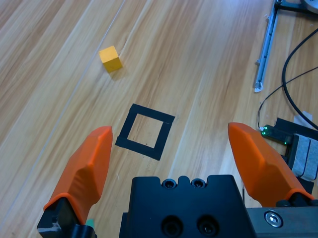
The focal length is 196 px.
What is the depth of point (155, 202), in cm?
7.1
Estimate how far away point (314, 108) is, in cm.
40.3
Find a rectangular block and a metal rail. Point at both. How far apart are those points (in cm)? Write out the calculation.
Rectangular block: at (110, 59), depth ≈ 44.9 cm
Metal rail: at (266, 49), depth ≈ 45.0 cm
Difference across the image ≈ 36.1 cm
Depth difference = 45.0 - 44.9 = 0.1 cm
Total distance = √(difference across the image² + depth difference²) = √(36.1² + 0.1²) = 36.1 cm
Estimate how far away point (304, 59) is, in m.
0.444
